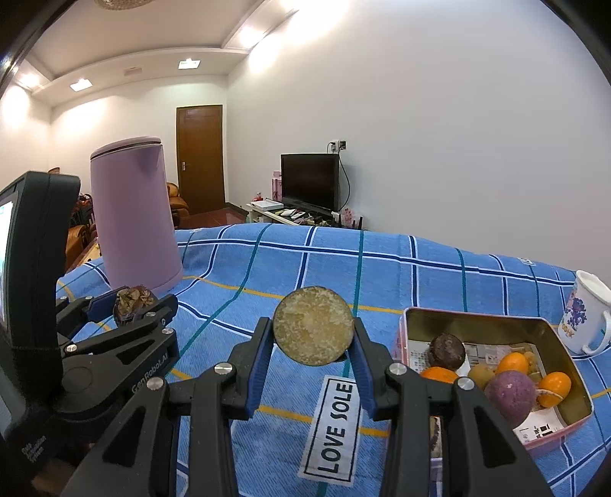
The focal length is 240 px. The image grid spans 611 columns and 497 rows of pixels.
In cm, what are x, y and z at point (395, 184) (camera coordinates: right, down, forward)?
(56.8, -51.5, 139.5)

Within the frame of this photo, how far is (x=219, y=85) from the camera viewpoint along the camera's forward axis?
3.264m

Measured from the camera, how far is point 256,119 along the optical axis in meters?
2.691

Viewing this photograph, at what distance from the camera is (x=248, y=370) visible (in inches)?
3.01

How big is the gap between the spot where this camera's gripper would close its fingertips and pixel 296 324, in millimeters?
29

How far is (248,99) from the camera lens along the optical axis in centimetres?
276.1

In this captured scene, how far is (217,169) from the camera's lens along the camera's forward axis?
3.935 metres

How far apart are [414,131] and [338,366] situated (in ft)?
4.759

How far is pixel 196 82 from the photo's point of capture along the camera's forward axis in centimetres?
299.3

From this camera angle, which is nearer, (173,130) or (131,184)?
(131,184)

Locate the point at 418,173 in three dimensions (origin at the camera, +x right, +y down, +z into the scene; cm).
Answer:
(66.7, -54.4, 123.7)

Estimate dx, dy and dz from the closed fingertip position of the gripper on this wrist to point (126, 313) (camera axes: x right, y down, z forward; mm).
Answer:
(-137, 1, 5)

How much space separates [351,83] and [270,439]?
1.990 m

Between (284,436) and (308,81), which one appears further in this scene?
(308,81)

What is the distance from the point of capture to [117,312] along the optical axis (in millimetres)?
135

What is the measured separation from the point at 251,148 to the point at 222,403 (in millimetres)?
3446

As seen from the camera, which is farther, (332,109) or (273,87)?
(273,87)

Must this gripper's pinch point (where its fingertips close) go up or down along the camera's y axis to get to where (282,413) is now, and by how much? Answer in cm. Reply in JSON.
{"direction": "down", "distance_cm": 7.9}

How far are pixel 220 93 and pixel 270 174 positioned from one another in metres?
2.525

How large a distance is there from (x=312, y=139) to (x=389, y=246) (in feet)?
6.396

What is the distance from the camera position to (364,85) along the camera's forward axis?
1.313 metres

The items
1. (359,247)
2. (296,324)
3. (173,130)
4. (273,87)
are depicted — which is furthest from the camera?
(173,130)

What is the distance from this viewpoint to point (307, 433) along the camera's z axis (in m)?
0.137

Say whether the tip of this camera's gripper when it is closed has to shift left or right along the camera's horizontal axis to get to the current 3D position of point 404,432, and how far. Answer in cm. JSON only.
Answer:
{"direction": "right", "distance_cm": 2.4}

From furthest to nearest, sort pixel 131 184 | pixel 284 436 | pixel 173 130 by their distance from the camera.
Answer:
pixel 173 130, pixel 131 184, pixel 284 436

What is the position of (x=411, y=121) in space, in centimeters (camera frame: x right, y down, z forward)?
(63.5, -87.5, 114.9)

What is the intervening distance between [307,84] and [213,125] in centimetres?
264.8
